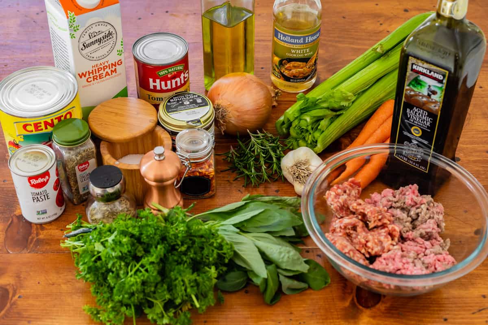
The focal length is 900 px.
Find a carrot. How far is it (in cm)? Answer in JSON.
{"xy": [371, 139], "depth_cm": 107.6}
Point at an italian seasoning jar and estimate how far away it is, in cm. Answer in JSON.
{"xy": [74, 157], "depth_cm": 97.9}
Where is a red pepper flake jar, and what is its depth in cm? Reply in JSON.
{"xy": [197, 163], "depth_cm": 99.8}
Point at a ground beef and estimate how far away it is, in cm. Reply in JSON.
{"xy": [388, 229], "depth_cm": 92.2}
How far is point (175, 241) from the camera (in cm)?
88.6
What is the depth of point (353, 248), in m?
0.91
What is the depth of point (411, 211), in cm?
95.3
